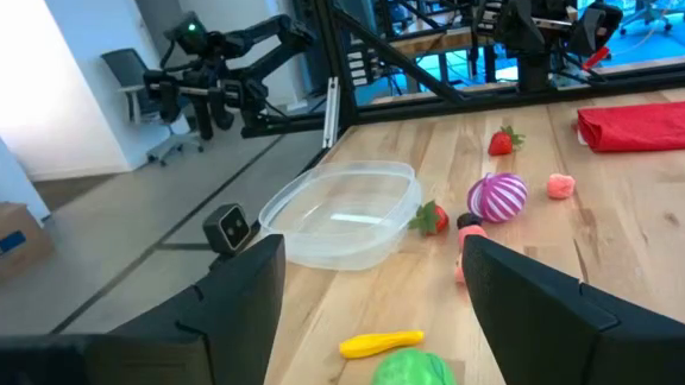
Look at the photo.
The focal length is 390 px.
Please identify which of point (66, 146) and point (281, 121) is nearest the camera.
Looks like point (281, 121).
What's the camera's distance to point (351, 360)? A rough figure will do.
About 30 centimeters.
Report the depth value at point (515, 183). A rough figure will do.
The camera is 39 centimeters from point (515, 183).
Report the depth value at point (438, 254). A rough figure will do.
Looks like 39 centimeters.
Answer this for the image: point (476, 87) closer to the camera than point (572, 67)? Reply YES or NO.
NO
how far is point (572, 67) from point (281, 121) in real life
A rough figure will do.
The distance is about 61 centimeters.
